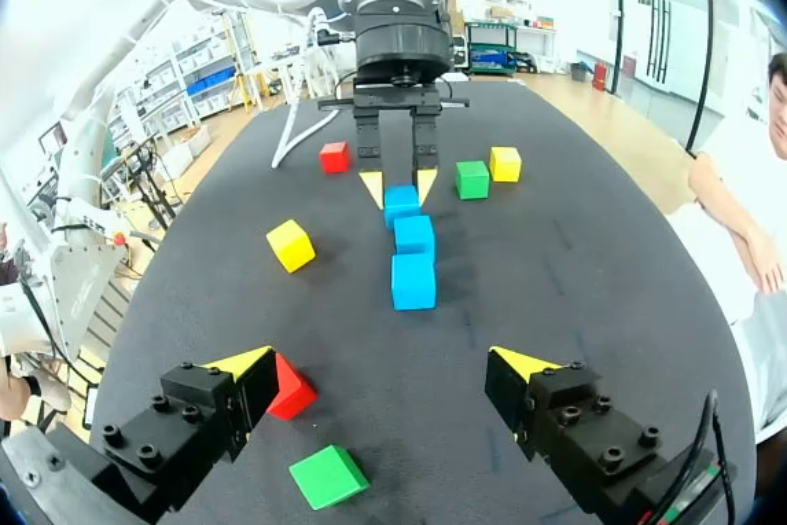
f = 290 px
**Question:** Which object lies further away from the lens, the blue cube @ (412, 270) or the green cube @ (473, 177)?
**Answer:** The green cube

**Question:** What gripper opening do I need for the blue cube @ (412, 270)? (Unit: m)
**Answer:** About 0.029 m

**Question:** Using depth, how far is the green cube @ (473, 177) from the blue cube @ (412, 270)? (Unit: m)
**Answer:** About 0.134 m

